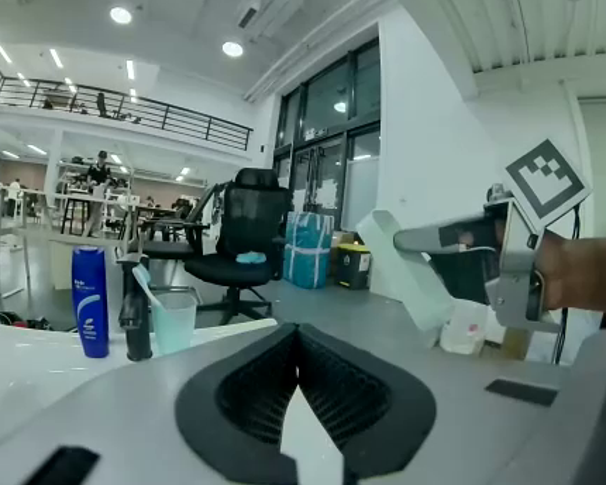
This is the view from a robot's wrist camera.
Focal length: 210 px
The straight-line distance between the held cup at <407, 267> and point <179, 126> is 6.06 m.
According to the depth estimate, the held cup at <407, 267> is 0.21 m from the camera.
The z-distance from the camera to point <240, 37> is 3.58 m.
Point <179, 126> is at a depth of 4.42 m.
